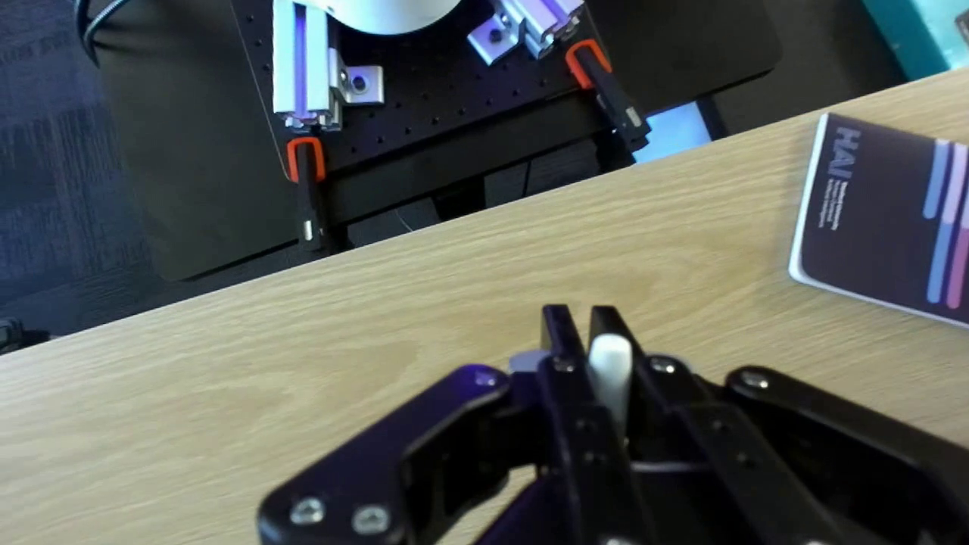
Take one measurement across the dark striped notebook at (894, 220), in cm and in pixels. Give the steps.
Actual size ≈ 13.5 cm
Edge pixels: (875, 302), (915, 134)
Size in the image = √((915 - 875)² + (302 - 134)²) = 173 px
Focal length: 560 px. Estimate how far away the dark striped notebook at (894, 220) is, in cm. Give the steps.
Depth = focal length × actual size / size in the image = 560 × 13.5 / 173 = 43.7 cm
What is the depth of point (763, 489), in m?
0.080
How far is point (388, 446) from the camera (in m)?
0.098
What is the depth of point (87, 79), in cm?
139.9
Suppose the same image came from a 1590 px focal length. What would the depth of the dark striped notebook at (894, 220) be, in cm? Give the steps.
Depth = focal length × actual size / size in the image = 1590 × 13.5 / 173 = 124.1 cm
